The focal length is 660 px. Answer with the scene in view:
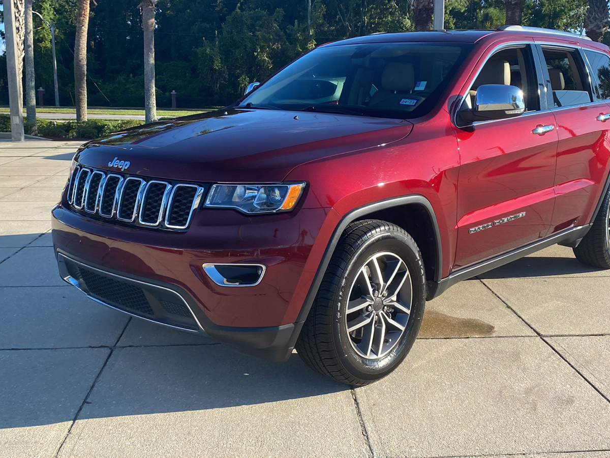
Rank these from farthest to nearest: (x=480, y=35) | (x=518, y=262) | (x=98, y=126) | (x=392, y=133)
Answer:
(x=98, y=126)
(x=518, y=262)
(x=480, y=35)
(x=392, y=133)

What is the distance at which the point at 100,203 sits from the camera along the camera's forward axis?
344 centimetres

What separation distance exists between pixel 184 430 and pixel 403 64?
8.42ft

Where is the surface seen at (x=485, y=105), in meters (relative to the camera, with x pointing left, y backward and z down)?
(-1.00, -3.63, -0.69)

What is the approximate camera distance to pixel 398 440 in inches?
117

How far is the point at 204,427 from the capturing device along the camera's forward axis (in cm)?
311

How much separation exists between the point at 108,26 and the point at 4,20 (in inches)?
1593

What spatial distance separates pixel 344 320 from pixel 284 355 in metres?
0.33

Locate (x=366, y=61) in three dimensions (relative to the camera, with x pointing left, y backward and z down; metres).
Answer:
(-0.42, -4.46, -1.13)

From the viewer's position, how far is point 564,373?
11.8 ft

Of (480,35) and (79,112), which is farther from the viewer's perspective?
(79,112)

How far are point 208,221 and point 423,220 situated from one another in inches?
50.4

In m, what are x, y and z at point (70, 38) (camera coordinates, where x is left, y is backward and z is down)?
(18.83, -54.42, -15.28)

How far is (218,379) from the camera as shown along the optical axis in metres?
3.59

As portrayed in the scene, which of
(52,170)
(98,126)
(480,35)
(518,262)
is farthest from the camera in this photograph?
(98,126)

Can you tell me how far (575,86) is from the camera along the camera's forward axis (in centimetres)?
494

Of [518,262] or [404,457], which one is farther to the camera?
[518,262]

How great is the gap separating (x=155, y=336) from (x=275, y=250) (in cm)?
161

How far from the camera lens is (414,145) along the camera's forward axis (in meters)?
3.44

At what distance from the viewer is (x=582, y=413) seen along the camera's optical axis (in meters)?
3.18

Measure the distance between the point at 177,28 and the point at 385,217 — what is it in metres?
53.6

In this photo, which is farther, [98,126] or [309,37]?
[309,37]

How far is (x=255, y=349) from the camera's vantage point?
3.09m
